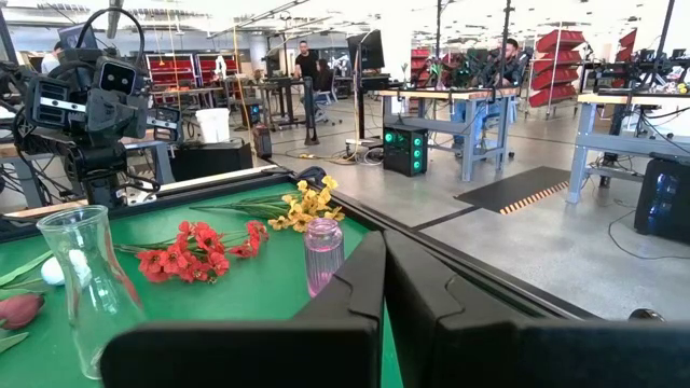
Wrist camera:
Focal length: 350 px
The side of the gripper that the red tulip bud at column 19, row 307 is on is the left.
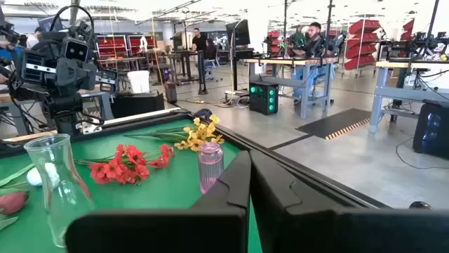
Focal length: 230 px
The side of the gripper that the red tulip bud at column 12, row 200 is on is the left.
